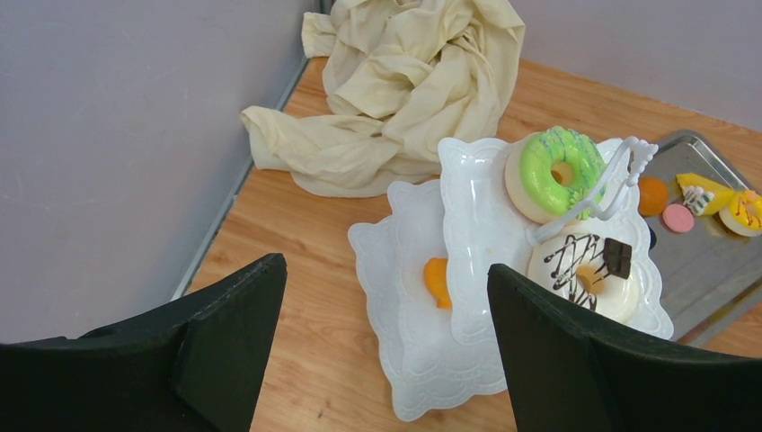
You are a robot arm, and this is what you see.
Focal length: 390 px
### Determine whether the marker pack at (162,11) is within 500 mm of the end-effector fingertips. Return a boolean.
I can't answer that: there isn't a marker pack in the photo.

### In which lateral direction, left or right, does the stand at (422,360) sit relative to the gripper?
Right

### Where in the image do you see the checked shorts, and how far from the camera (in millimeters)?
I can't spot any checked shorts.

